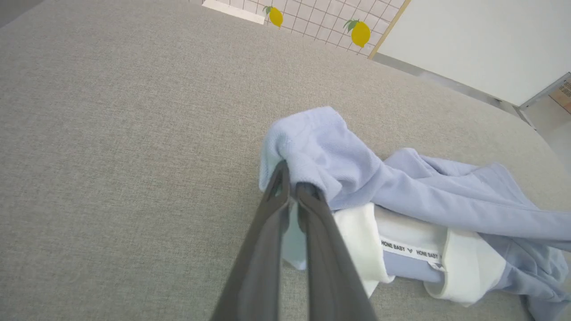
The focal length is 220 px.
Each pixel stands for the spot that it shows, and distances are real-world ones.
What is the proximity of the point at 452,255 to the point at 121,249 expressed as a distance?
28.3cm

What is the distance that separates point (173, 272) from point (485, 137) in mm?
519

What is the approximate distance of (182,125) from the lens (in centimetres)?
22.5

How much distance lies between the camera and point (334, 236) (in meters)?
0.067

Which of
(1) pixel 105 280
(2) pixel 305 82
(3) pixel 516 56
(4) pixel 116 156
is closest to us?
(1) pixel 105 280

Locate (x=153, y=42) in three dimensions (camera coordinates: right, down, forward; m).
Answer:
(-0.172, -0.145, 0.281)

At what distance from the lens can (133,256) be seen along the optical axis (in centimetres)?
15.8

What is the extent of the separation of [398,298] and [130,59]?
389 mm

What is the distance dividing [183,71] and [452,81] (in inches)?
57.85

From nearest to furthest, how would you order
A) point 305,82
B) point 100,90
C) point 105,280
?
point 105,280, point 100,90, point 305,82

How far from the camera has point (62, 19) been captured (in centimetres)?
27.1

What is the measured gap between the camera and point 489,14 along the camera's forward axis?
0.905 meters

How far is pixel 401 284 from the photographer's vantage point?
0.666 feet

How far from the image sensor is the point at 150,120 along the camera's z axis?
21.7 cm

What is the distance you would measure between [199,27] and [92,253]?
1.034 feet

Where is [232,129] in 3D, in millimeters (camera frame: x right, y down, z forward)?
(-57, -26, 239)

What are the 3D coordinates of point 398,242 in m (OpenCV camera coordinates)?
(0.109, 0.087, 0.203)

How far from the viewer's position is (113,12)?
0.301m

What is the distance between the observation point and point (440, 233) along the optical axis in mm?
213

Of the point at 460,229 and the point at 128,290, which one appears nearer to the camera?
the point at 128,290

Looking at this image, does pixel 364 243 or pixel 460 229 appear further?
pixel 460 229

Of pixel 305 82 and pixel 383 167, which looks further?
pixel 305 82

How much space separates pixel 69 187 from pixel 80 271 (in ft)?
0.218
